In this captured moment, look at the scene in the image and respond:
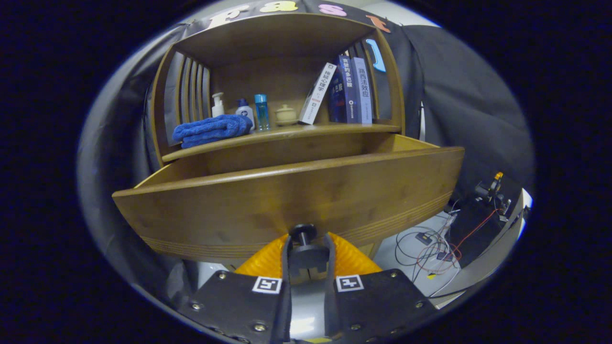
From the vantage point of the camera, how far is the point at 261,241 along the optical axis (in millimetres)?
136

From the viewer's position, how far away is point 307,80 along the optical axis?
51.8 cm

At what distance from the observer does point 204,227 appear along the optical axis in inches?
4.77

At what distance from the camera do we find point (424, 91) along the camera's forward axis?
0.683 m

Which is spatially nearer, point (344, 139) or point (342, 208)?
point (342, 208)

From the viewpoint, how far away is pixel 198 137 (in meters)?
0.264

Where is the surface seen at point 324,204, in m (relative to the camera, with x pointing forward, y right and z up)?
(0.129, 0.013, -0.025)

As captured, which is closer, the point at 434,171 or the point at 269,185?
the point at 269,185

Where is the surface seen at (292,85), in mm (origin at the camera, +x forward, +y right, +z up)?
(514, -69, 422)

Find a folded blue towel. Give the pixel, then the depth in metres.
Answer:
(210, 130), 0.265 metres

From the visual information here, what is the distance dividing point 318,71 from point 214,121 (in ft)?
1.642

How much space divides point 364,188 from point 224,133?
0.972 ft

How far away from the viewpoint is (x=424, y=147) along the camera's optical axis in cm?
22.2

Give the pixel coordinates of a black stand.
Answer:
(487,191)

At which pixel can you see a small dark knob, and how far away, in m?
[303,233], 0.131 m

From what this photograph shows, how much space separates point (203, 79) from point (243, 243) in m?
0.642

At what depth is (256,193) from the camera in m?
0.113

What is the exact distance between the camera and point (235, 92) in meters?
0.474

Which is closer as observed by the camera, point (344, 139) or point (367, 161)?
point (367, 161)

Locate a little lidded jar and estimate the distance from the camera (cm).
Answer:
(285, 114), 45.9 cm

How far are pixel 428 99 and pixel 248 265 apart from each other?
1229 millimetres

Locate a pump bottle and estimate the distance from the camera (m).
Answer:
(218, 104), 0.416 m
